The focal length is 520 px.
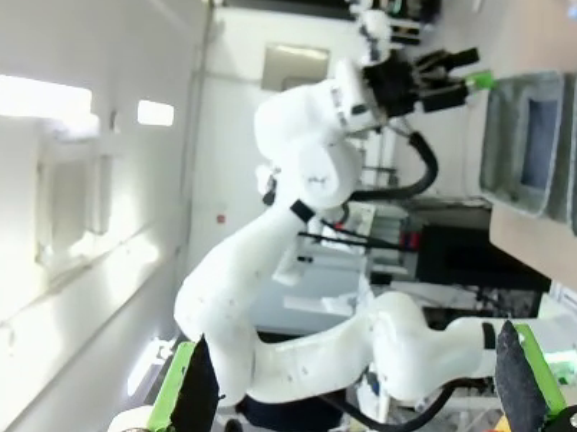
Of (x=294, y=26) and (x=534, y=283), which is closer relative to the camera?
(x=534, y=283)

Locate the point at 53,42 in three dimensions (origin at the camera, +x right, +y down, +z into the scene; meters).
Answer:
(-1.309, -0.946, 2.620)

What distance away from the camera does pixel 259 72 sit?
612.8 centimetres

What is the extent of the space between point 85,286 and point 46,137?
1.07 metres

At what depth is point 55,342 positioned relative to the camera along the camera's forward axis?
9.211 ft

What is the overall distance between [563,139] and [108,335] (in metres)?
3.70

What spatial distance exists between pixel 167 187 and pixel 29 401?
302.1cm

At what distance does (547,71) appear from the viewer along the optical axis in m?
0.69

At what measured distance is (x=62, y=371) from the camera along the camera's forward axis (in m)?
2.93

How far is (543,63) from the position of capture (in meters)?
0.86

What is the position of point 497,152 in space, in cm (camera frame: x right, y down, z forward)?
(39.3, -11.9, 93.9)

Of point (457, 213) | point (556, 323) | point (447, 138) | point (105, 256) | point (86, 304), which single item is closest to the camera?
point (556, 323)

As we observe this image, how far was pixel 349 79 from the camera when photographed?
652 millimetres

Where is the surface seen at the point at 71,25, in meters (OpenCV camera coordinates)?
(-1.290, -1.106, 2.787)

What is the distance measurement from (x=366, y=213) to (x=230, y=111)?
411.4 cm

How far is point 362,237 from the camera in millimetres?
2282

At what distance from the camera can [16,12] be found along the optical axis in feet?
7.13

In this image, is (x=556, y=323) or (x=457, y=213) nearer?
(x=556, y=323)

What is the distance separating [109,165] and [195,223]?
2.69m

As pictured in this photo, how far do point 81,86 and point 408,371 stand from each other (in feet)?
9.43

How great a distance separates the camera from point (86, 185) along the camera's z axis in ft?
10.81

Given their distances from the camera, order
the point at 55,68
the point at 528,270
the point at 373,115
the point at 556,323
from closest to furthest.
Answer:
1. the point at 373,115
2. the point at 556,323
3. the point at 528,270
4. the point at 55,68

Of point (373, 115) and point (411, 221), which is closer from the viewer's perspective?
point (373, 115)
